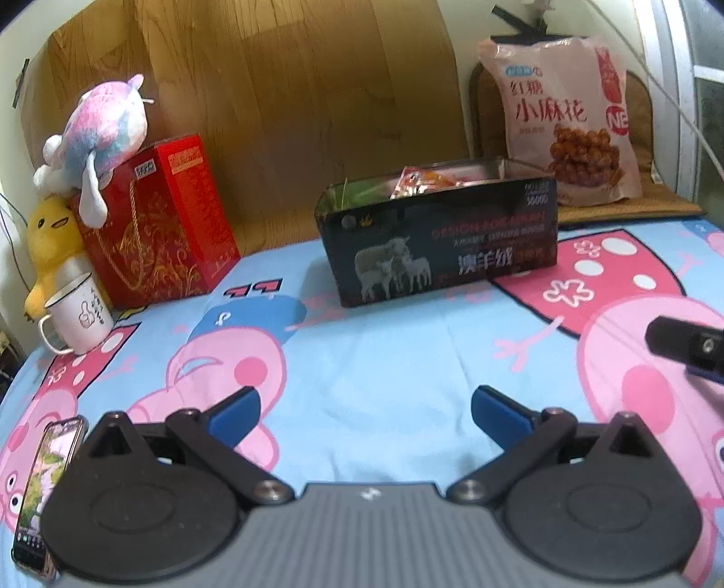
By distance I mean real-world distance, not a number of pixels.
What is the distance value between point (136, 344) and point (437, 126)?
0.47 meters

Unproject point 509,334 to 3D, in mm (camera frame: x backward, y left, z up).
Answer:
(-216, -95, -17)

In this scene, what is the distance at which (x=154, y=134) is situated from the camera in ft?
1.25

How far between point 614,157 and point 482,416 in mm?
416

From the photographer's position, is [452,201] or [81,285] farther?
[81,285]

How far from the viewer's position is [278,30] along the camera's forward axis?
31.5cm

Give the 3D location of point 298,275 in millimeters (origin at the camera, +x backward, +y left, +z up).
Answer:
(-362, 78, 38)

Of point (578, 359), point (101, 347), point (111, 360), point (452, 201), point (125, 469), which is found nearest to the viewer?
point (125, 469)

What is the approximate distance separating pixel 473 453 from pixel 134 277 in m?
0.46

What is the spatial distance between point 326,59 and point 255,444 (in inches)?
17.12

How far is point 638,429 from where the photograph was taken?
2.51 inches

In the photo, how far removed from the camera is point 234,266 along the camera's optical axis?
17.55 inches

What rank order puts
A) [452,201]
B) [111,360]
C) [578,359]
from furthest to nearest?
1. [111,360]
2. [452,201]
3. [578,359]

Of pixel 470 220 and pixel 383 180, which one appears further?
pixel 383 180

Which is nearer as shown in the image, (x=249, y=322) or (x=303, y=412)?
(x=303, y=412)

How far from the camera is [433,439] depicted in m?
0.17

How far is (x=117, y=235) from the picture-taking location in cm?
34.6

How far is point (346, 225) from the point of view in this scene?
0.25 m

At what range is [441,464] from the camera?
0.15 metres

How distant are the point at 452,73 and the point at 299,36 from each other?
0.680 feet

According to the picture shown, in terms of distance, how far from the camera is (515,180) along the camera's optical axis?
23.3 cm

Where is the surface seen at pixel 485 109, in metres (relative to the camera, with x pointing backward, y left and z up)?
(-0.393, -0.162, 0.283)

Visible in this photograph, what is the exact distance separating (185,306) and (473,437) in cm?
35.4
